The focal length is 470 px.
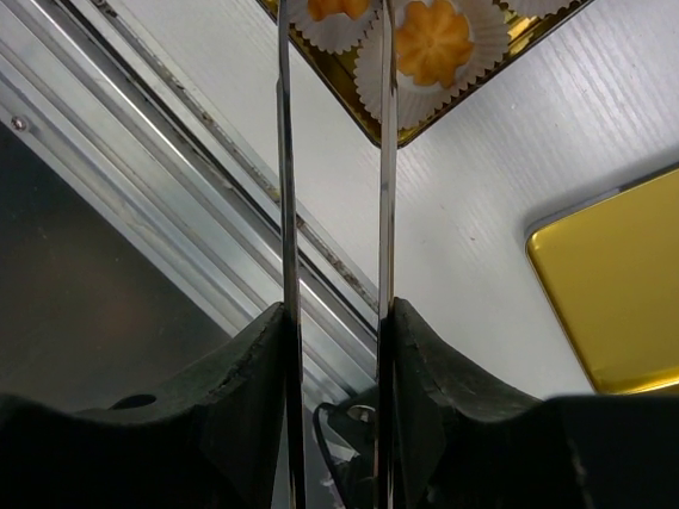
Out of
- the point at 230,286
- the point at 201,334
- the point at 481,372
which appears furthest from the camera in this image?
the point at 201,334

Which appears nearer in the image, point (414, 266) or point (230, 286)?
point (414, 266)

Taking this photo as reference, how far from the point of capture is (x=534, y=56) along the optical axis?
24.6 centimetres

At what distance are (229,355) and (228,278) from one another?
0.273 metres

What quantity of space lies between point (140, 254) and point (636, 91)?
348 mm

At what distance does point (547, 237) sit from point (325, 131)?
15.4cm

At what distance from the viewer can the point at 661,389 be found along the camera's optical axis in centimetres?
33.1

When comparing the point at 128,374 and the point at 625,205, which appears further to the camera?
the point at 128,374

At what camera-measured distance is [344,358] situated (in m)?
0.385

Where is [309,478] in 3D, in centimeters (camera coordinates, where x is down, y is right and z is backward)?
(22.2, -2.9, -46.8)

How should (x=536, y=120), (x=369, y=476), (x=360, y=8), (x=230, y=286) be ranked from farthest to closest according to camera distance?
1. (x=369, y=476)
2. (x=230, y=286)
3. (x=536, y=120)
4. (x=360, y=8)

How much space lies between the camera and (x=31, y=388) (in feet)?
1.534

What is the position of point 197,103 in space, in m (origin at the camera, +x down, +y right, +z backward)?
(-0.100, -0.093, -0.311)

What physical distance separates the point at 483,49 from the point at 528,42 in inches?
0.87

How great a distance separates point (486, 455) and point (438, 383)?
36mm

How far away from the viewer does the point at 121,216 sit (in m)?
0.354

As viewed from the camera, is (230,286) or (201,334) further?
(201,334)

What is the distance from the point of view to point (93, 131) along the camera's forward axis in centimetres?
32.3

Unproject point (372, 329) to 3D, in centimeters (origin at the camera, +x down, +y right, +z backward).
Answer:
(5.9, 2.6, -37.2)

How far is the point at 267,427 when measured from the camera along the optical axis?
9.9cm

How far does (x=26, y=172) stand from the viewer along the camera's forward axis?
0.349 m

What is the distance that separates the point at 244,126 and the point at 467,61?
0.141 meters

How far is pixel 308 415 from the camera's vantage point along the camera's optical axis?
42.5 centimetres
